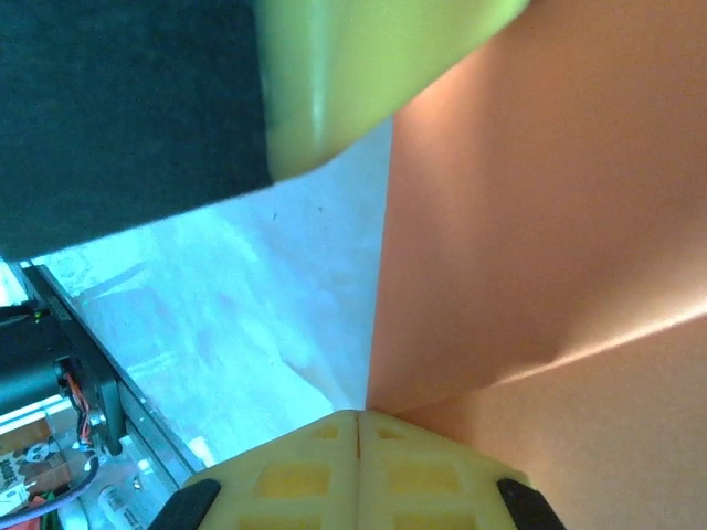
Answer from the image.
Is the sheet at (x=530, y=221) less than 3.5in from the gripper's fingertips? Format: JSON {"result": true}
